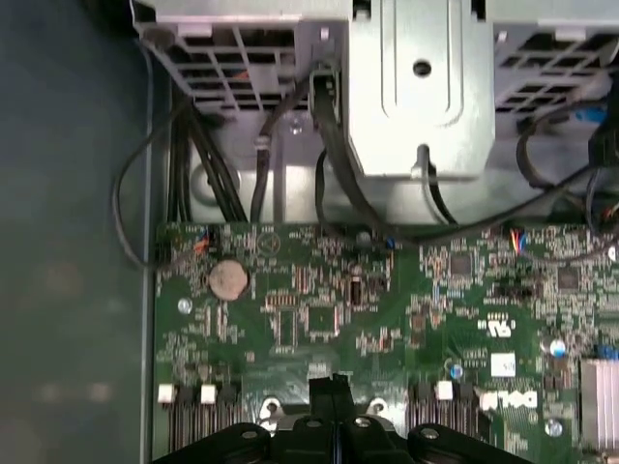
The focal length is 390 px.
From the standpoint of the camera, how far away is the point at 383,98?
0.125 metres

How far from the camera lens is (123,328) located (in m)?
0.175

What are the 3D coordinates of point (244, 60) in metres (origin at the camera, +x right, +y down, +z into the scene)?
(-0.026, -0.072, 0.157)

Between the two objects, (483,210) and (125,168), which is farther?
(483,210)

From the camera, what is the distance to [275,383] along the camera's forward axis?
201 millimetres

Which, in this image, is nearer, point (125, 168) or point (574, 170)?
point (125, 168)

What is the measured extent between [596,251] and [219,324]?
205 millimetres

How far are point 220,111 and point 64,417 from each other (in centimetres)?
16.0

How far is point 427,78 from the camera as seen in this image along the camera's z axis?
125 mm

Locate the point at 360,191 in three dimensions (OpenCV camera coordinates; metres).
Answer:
(0.019, -0.016, 0.140)

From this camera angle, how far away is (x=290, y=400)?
200 millimetres

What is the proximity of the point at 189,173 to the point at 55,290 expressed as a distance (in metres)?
0.111

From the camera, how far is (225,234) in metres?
0.204

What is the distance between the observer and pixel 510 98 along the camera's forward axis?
19.2 centimetres

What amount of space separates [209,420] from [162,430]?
0.082 feet

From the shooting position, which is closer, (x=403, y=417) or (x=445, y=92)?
(x=445, y=92)

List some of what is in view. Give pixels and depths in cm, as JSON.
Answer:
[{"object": "drive cage", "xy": [416, 87], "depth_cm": 12.5}]

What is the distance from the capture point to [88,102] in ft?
0.479
